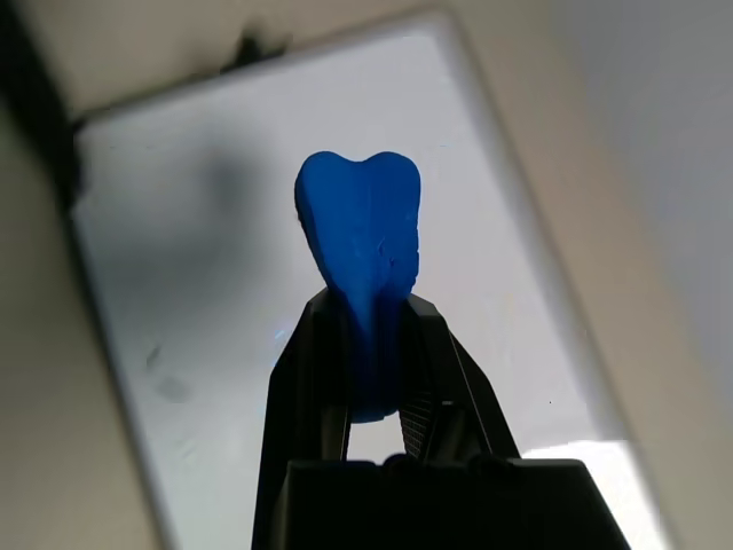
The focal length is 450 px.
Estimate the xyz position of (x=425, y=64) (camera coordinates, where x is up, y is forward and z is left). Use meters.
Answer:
(0.122, 0.260, -0.038)

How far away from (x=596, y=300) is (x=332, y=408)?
21.1 cm

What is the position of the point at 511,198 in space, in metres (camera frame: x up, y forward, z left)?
(0.042, 0.251, -0.084)

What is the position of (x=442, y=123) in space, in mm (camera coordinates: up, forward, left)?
(85, 254, -46)

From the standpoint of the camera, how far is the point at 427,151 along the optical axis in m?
0.249

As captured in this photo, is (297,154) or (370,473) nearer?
(370,473)

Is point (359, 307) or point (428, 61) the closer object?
point (359, 307)

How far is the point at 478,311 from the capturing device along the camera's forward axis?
23.6cm

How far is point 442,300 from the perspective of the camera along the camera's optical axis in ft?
0.763

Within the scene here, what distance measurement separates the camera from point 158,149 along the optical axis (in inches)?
9.25

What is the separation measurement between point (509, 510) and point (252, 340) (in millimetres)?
175

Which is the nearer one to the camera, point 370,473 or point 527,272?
point 370,473

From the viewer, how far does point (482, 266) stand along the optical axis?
24.1cm

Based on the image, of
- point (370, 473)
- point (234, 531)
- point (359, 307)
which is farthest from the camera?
point (234, 531)

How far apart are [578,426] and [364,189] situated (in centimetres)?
19.0

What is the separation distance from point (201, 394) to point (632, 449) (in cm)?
22.5

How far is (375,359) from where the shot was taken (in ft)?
0.371

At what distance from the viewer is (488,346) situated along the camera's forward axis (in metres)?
0.234

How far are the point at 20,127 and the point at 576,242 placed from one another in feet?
0.976

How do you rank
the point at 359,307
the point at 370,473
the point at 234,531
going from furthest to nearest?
the point at 234,531 → the point at 359,307 → the point at 370,473

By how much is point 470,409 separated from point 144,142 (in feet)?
0.729

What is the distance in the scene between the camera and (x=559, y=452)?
0.231 meters

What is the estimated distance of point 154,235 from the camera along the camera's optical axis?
0.226 metres
